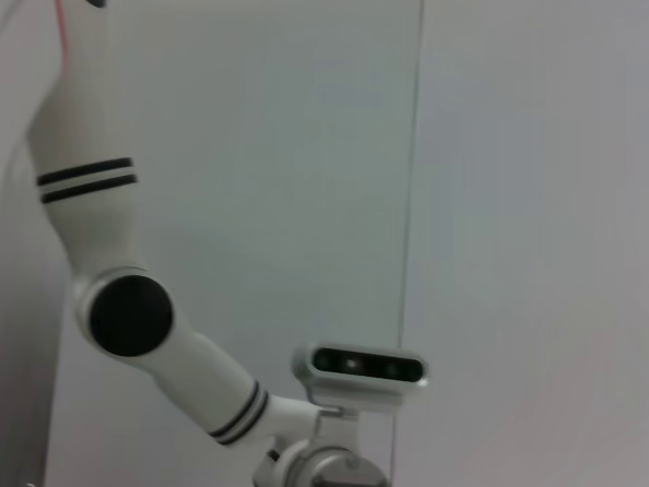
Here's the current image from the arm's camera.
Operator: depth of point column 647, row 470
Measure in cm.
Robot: Its depth is about 81.7 centimeters.
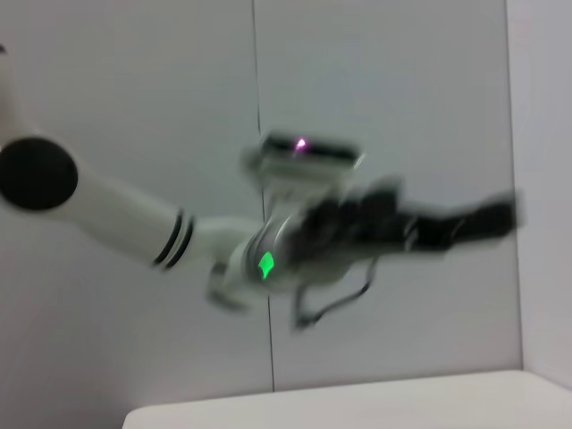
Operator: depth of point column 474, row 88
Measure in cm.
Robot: Its depth is about 85.0 centimeters.
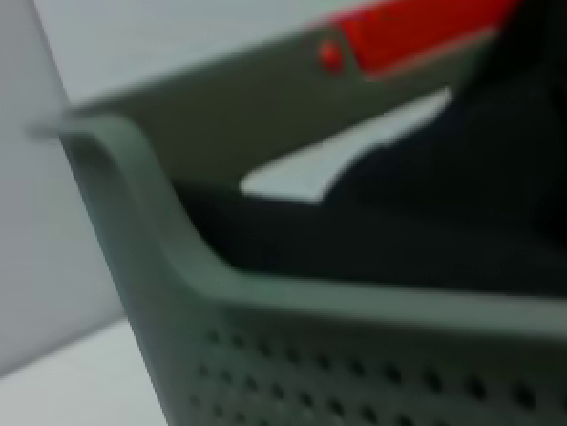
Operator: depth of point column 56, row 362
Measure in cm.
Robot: Its depth is about 81.9 centimeters.
